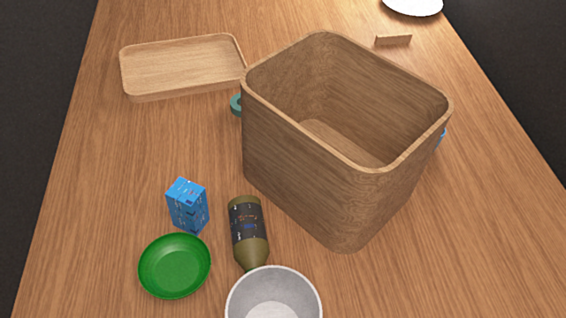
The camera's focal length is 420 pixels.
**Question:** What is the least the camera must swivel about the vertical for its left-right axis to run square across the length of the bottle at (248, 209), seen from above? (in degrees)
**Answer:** 14

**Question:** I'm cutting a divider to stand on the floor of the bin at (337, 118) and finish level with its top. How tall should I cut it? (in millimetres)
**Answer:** 215

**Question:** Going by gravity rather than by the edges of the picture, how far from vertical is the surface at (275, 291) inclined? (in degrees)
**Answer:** 13

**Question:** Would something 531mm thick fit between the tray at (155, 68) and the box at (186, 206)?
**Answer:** No.

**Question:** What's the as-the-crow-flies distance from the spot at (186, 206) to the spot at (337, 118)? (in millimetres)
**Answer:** 371

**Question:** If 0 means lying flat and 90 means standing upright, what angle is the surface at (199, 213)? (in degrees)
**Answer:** 90

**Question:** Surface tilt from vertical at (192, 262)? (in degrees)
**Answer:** 89

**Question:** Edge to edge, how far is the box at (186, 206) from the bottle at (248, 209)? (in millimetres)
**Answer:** 32

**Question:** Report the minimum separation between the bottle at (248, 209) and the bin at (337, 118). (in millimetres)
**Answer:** 29

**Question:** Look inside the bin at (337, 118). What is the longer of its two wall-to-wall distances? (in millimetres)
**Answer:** 267

